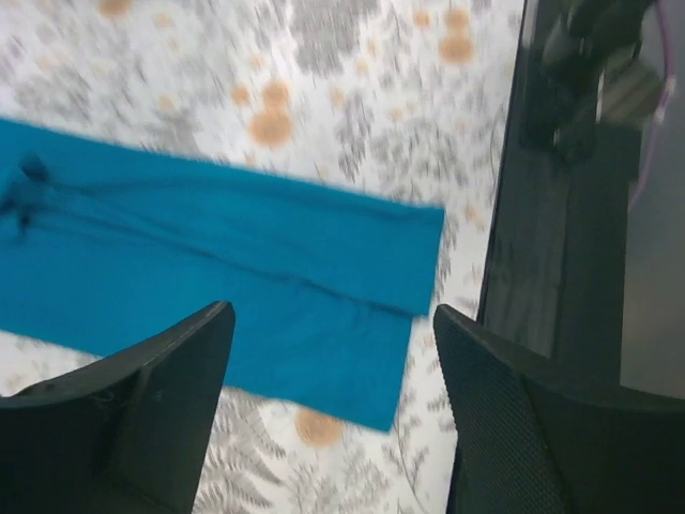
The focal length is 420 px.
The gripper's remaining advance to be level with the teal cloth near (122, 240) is 7 in.
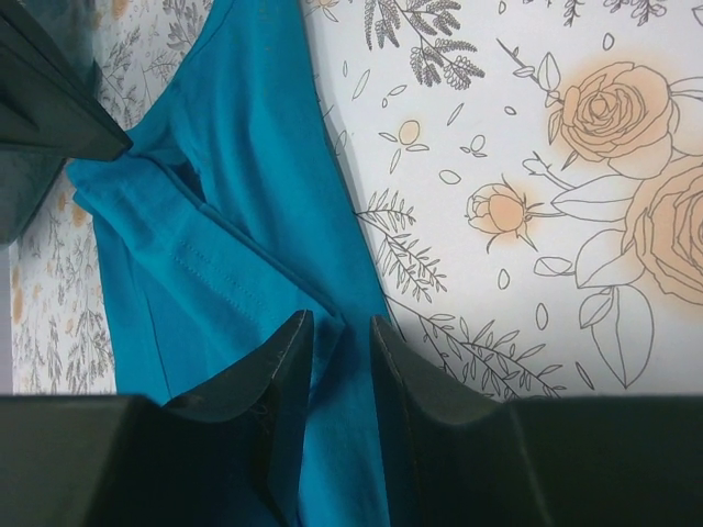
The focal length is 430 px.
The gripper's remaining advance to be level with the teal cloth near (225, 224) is 2 in.
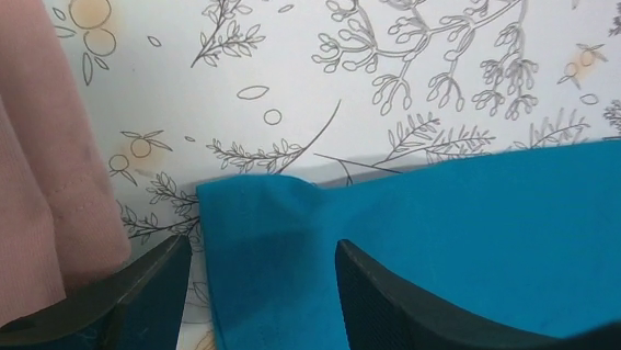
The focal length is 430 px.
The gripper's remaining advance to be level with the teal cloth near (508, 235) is 1 in.
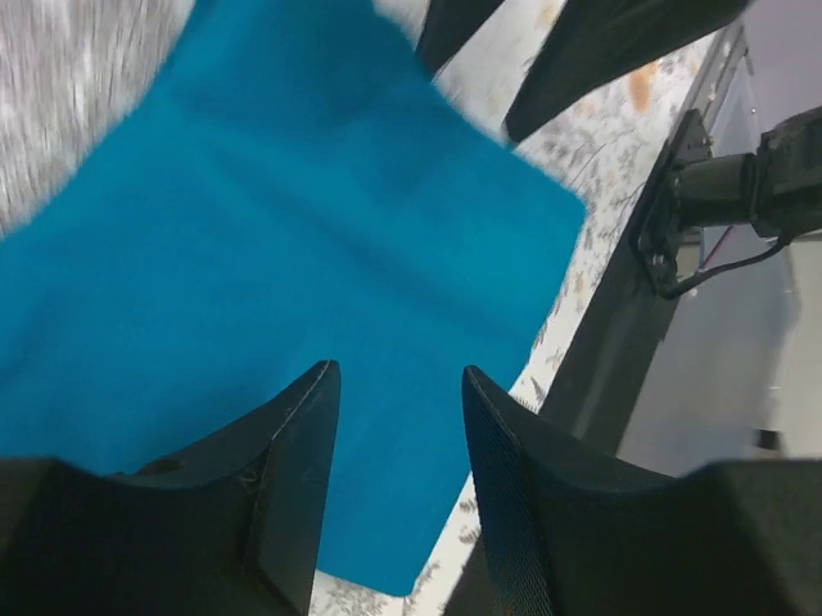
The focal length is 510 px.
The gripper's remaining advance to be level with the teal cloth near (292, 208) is 3 in.
